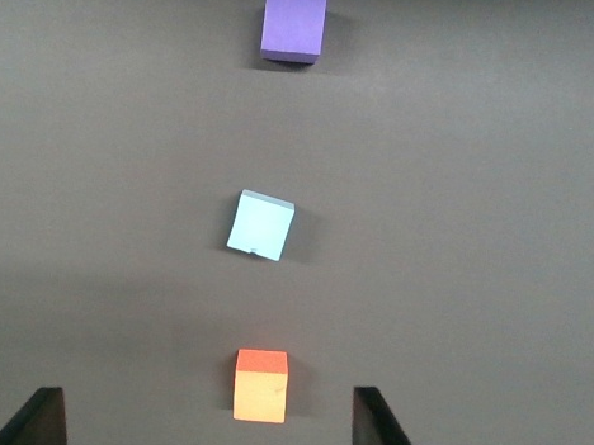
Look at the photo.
If the gripper ignored the item closer to the image's bottom edge, which of the purple block at pixel (295, 13) or the orange block at pixel (260, 375) would it pick?
the purple block

Suppose the image is a map with north at the top. Is the orange block at pixel (260, 375) north of the purple block at pixel (295, 13)?
no

